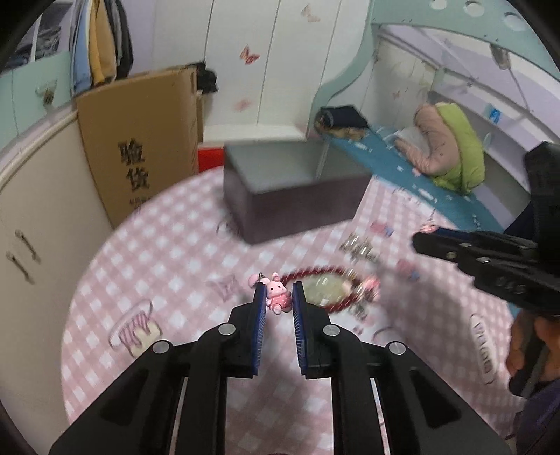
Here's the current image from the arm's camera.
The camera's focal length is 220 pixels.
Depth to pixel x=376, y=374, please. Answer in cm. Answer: roughly 6.4 centimeters
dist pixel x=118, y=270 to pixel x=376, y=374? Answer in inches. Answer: roughly 8.8 inches
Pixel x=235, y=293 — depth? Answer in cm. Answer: roughly 17.7 centimeters
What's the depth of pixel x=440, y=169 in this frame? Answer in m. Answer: roughly 1.089 meters
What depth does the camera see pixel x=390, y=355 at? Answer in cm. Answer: roughly 6.2 centimeters
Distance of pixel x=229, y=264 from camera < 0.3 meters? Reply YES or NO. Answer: YES
